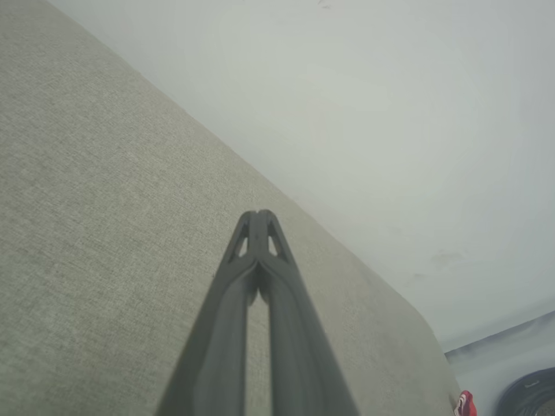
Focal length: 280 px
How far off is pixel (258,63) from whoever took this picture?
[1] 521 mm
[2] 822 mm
[1] 521 mm

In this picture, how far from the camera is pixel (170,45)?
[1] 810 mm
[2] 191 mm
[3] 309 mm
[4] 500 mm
[4] 500 mm

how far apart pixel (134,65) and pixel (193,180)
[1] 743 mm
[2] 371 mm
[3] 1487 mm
[2] 371 mm

